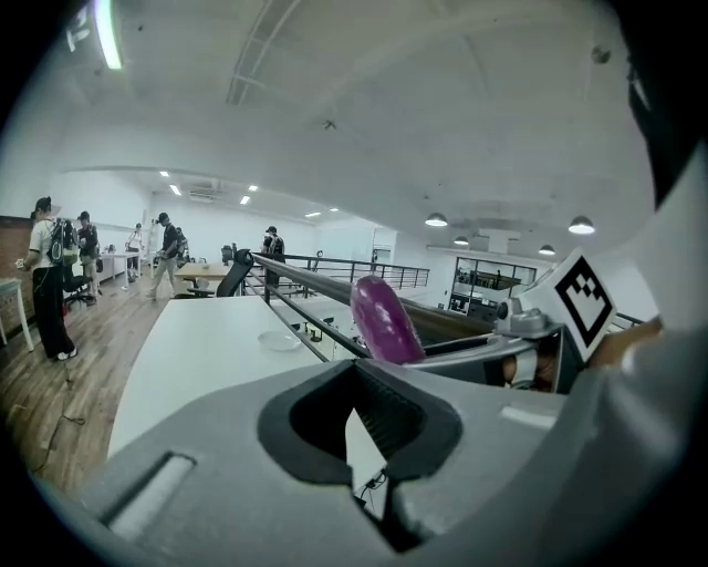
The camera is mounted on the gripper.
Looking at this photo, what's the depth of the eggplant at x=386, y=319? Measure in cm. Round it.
14 cm
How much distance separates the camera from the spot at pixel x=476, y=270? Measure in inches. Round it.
263 in
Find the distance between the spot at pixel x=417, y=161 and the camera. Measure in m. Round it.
3.03 m
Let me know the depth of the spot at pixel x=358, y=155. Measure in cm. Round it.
310 cm
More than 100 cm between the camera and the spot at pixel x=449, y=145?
Yes
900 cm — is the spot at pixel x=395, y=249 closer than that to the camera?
Yes
